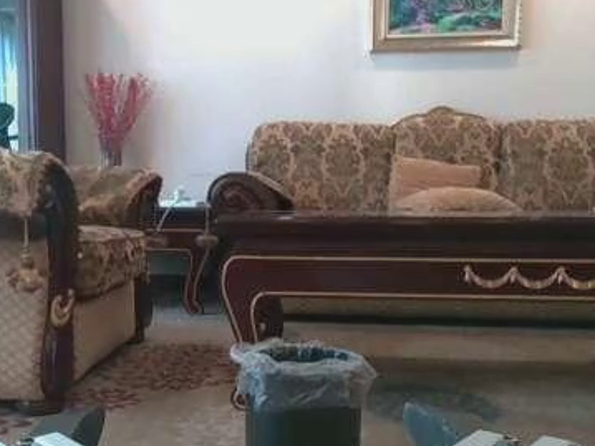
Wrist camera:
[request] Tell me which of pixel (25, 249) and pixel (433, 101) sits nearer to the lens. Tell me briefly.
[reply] Pixel (25, 249).
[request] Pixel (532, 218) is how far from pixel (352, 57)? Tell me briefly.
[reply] ~2.3 meters
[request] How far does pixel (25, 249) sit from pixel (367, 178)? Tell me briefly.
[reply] 2.2 meters
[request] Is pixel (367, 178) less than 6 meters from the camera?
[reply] Yes.
